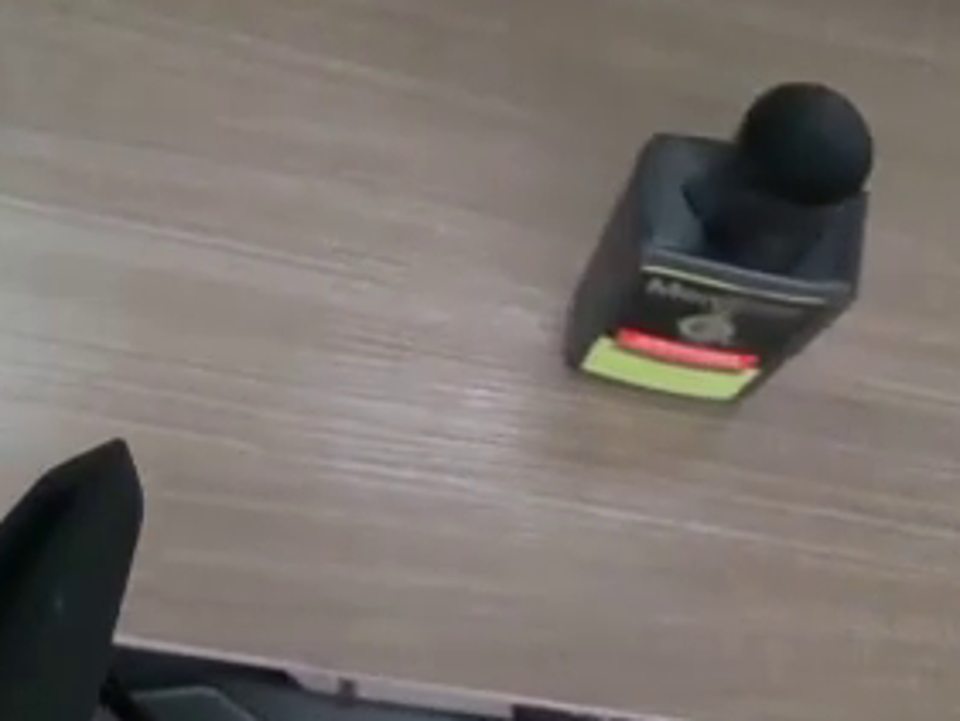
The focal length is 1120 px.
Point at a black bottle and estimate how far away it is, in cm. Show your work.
Pixel: (719, 278)
Edges: (614, 218), (860, 259)
Span in the image = √((860 - 614)² + (259 - 218)²) = 249 px
Real span ≈ 6.6 cm
Distance = focal length · real span / span in the image = 1120 · 6.6 / 249 = 29.7 cm
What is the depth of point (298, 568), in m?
0.363
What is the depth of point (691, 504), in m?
0.390
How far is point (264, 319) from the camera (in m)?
0.375
